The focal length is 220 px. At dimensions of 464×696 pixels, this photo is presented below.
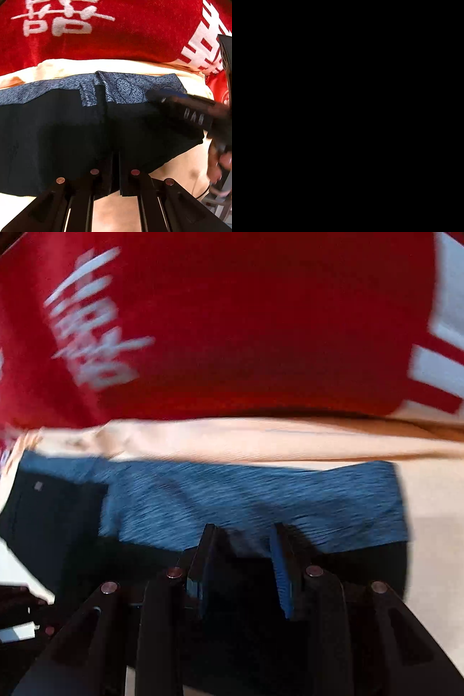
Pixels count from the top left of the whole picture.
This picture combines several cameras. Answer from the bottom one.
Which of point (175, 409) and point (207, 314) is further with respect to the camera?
point (175, 409)

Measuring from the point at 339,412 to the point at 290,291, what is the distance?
113 mm

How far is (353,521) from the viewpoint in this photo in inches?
5.05

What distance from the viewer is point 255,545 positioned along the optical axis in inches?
5.25

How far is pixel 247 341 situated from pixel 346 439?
0.111 metres

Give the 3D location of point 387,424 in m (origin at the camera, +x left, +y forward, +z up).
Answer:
(-0.141, 0.162, 0.038)

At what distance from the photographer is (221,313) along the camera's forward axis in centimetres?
12.5

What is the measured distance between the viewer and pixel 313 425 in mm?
181

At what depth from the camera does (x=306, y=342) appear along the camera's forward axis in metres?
0.129

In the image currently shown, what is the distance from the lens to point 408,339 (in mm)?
96

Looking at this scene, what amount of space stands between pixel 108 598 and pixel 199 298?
174mm

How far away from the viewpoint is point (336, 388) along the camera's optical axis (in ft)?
0.508

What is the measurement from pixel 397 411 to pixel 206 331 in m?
0.172

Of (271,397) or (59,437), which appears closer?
(271,397)

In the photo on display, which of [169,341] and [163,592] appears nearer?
[163,592]

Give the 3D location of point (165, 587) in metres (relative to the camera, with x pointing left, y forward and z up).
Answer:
(0.026, 0.071, -0.046)

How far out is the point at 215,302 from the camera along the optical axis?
11.8 cm
